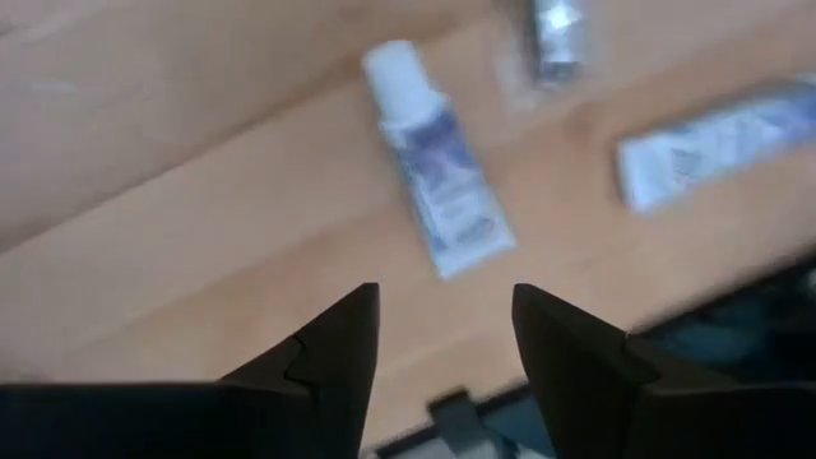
(1) Tell me how much farther the gripper must advance to line up with the white tube seen at (436, 180). Roughly is fine.
Solution: 5 centimetres
(2) As seen by the hand camera, should the hand move up or down to line up on the white tube seen at (436, 180)?
Solution: Up
